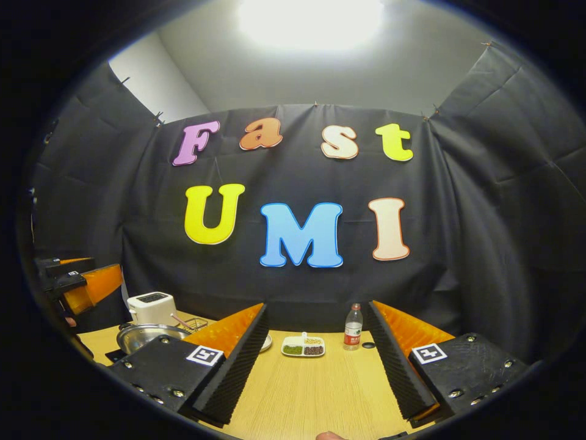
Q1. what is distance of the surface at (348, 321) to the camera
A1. around 23.0in

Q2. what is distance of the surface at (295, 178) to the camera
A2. around 34.7in

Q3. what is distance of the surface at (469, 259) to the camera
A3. around 20.3in

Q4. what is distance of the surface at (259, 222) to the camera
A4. around 34.0in

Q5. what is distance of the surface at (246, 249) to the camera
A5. around 33.5in

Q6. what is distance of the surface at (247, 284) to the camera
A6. around 32.3in

